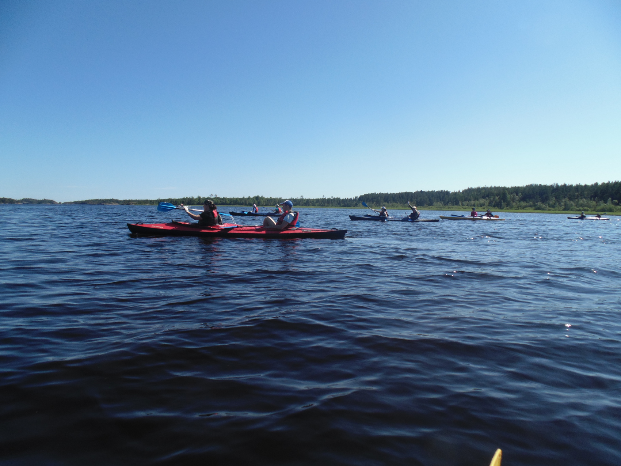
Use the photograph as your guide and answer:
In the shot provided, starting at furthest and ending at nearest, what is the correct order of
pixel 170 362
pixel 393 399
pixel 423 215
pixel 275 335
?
pixel 423 215
pixel 275 335
pixel 170 362
pixel 393 399

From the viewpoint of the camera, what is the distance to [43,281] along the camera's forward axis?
7.14m

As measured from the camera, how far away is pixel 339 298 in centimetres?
649

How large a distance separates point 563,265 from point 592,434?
35.1ft

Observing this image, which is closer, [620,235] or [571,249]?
[571,249]

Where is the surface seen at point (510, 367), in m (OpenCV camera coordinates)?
(2.33, 1.56, 3.74)

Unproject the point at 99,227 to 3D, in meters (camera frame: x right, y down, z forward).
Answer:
(-15.11, -0.39, 23.09)

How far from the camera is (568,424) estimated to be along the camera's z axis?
9.01ft

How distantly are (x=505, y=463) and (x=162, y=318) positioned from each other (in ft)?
15.1

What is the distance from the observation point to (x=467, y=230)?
2711cm

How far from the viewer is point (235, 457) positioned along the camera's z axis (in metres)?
2.29

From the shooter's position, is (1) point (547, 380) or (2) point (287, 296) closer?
(1) point (547, 380)

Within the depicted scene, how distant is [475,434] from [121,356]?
145 inches

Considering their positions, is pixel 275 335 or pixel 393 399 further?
pixel 275 335

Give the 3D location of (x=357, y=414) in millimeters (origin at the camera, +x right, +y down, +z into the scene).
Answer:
(403, 1570, 2783)

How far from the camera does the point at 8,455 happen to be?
7.37 ft

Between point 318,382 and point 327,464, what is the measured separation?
1047mm

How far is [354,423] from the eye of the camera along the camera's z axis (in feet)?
8.80

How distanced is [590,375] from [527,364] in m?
0.61

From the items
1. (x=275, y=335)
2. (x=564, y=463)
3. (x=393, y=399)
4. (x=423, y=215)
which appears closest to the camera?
(x=564, y=463)

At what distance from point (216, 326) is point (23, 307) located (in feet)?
11.4

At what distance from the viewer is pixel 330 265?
10344 mm

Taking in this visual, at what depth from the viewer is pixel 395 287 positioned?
7.51 metres
